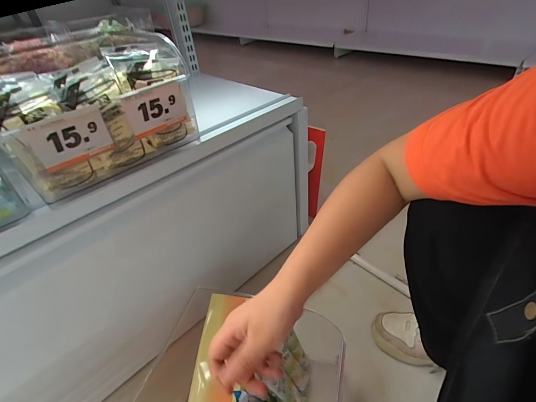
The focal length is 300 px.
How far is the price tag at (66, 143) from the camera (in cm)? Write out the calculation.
Edges: (32, 151), (104, 122)
Physical size ≈ 9.3 cm
Size in the image = sqrt((104 - 32)^2 + (151 - 122)^2) = 78 px
Depth = focal length * physical size / size in the image = 300 * 9.3 / 78 = 35.8 cm
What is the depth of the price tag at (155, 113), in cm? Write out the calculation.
Edges: (128, 121), (185, 98)
Physical size ≈ 8.5 cm
Size in the image = sqrt((185 - 128)^2 + (121 - 98)^2) = 61 px
Depth = focal length * physical size / size in the image = 300 * 8.5 / 61 = 41.8 cm
